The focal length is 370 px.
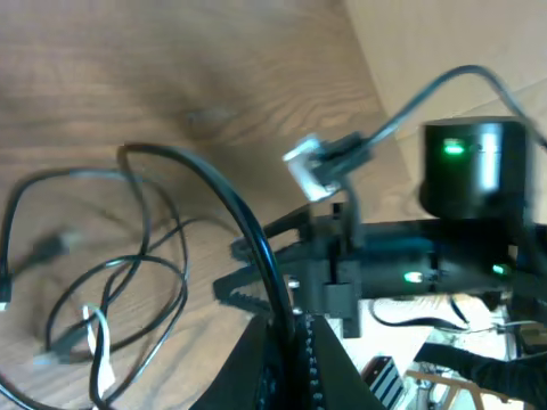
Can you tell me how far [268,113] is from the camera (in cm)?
56.4

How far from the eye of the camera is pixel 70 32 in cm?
38.1

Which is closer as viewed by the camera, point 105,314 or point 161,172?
point 105,314

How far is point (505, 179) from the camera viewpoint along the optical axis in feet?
0.709

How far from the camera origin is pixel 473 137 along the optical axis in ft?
0.702

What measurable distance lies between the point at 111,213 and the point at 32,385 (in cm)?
15.2

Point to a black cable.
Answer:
(222, 195)

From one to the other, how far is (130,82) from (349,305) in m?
0.339

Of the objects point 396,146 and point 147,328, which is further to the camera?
point 396,146

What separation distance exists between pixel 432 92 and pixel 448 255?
645 mm

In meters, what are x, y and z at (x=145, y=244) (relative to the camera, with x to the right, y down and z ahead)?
(-0.129, 0.040, 0.379)

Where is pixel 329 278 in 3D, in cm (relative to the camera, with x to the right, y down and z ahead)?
(3.6, 4.6, 23.2)

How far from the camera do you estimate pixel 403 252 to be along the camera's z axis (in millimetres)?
246

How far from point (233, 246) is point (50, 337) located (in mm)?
162

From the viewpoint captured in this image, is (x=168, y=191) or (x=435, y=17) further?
(x=435, y=17)

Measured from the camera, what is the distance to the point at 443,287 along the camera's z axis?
246 millimetres

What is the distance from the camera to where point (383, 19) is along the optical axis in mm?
805

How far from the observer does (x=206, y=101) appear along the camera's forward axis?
48.5cm
